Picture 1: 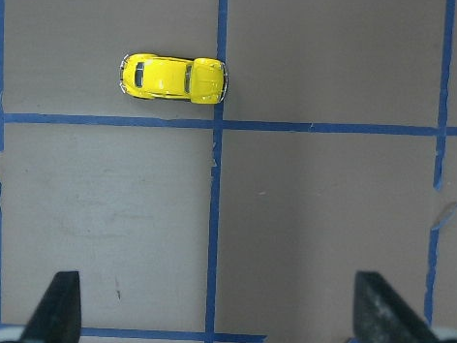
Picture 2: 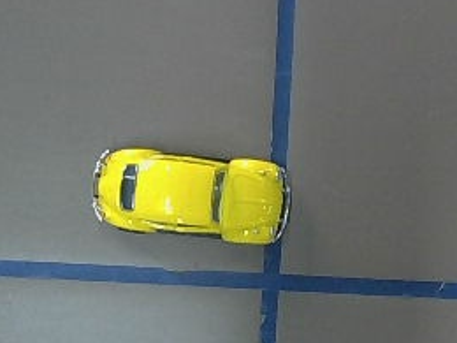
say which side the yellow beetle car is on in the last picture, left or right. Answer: left
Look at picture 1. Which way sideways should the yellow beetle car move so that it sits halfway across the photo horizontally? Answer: right
